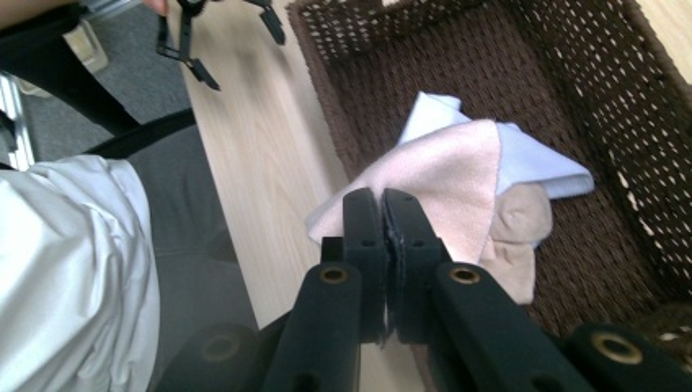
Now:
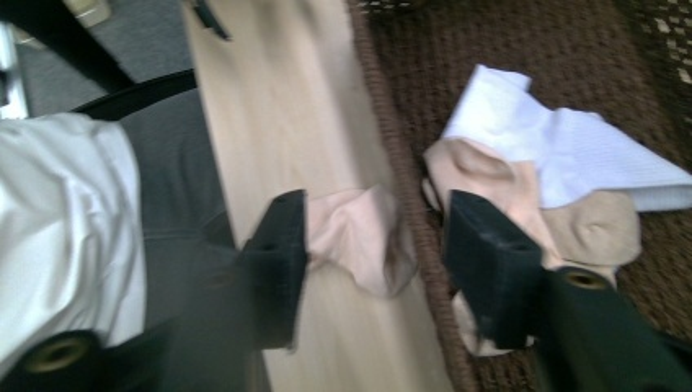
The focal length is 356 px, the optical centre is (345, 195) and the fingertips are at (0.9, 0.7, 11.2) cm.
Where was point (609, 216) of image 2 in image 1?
[526, 203]
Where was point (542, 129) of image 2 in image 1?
[471, 139]
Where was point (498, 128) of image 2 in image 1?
[437, 140]
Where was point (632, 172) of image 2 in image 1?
[540, 167]
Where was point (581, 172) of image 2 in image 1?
[503, 170]
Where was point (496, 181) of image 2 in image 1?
[435, 182]
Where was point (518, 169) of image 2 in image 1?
[453, 171]
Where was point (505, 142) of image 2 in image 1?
[441, 151]
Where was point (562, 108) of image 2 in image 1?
[487, 121]
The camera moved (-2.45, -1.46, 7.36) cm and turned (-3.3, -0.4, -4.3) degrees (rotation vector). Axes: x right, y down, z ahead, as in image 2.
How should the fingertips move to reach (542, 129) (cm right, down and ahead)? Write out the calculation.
Match in image 1: (471, 139)
Lens distortion: small
Corrected for the turn = (471, 139) rotated by (3.3, 0.4, 4.3) degrees = (480, 127)
Parallax in x = 480 - 542 = -62 px
Pixels from centre = 480 - 345 = 135 px
Depth = (focal length · move right - pixels from centre · move ahead) / parallax = (356 · (-2.45) - 135 · 7.36) / (-62) = (-872.2 - 993.6) / (-62) = -1865.8 / (-62) = 30.1 cm
Right of the camera ≈ 16.8 cm
Down from the camera ≈ -5.6 cm
Offset = (right, down, depth) - fingertips = (16.8, -5.6, 30.1) - (0.9, 0.7, 11.2) = (15.9, -6.3, 18.9) cm
Between the fingers? no
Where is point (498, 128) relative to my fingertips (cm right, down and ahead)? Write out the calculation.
Match in image 1: (437, 140)
Lens distortion: small
Corrected for the turn = (437, 140) rotated by (3.3, 0.4, 4.3) degrees = (445, 126)
Parallax in x = 445 - 498 = -53 px
Pixels from centre = 445 - 345 = 100 px
Depth = (focal length · move right - pixels from centre · move ahead) / parallax = (356 · (-2.45) - 100 · 7.36) / (-53) = (-872.2 - 736) / (-53) = -1608.2 / (-53) = 30.3 cm
Right of the camera ≈ 13.2 cm
Down from the camera ≈ -5.8 cm
Offset = (right, down, depth) - fingertips = (13.2, -5.8, 30.3) - (0.9, 0.7, 11.2) = (12.3, -6.5, 19.1) cm
Between the fingers? no
